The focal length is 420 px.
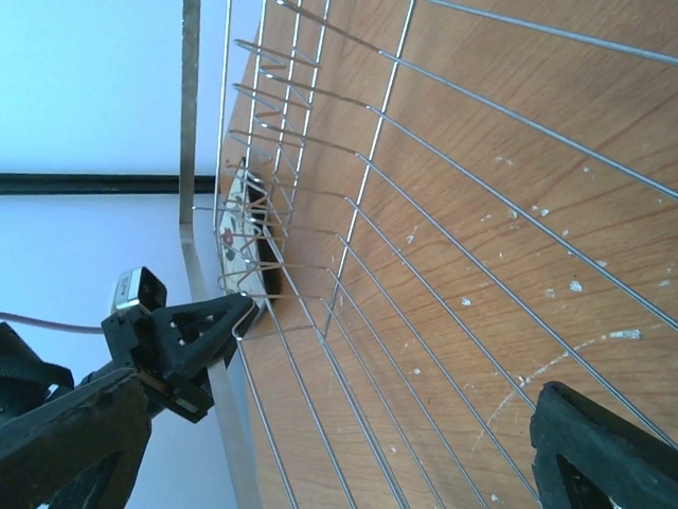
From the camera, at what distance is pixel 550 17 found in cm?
16.9

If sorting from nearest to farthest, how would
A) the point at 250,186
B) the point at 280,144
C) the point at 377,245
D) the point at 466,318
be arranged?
the point at 466,318 < the point at 377,245 < the point at 280,144 < the point at 250,186

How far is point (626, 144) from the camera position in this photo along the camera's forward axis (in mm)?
146

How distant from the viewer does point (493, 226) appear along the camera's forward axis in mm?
203

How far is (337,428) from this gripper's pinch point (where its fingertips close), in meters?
0.311

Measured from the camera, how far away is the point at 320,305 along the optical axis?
0.399m

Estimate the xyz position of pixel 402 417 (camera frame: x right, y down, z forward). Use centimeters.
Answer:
(4.4, 11.4, 28.5)

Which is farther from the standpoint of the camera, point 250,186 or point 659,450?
point 250,186

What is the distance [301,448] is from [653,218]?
0.436 meters

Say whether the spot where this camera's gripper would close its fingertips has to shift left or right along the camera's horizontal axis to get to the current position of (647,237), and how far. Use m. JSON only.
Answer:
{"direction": "right", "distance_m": 0.105}

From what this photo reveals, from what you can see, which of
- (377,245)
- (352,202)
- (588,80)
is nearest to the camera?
(588,80)

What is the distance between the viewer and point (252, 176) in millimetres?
519

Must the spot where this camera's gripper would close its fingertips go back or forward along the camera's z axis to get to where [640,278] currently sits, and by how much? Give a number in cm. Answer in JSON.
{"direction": "forward", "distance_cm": 4.9}

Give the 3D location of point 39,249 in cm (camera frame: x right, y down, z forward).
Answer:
(-52.1, -0.5, 71.5)

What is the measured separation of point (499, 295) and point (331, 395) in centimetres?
23.4

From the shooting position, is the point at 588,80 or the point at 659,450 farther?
the point at 588,80

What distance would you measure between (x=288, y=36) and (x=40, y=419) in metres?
0.442

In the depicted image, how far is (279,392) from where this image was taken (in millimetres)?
539

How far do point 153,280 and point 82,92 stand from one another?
0.360 m

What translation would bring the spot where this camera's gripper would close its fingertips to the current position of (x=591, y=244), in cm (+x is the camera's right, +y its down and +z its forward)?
(9.7, -3.6, 6.4)

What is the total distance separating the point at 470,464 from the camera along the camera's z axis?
22.7 centimetres

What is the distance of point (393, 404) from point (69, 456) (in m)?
0.250

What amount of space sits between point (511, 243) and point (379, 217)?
11.6 centimetres

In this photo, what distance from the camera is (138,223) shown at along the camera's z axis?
79.6 cm

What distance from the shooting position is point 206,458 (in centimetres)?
71.1

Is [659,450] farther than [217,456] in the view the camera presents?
No

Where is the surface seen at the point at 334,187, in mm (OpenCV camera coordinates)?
(-4, -56, 357)
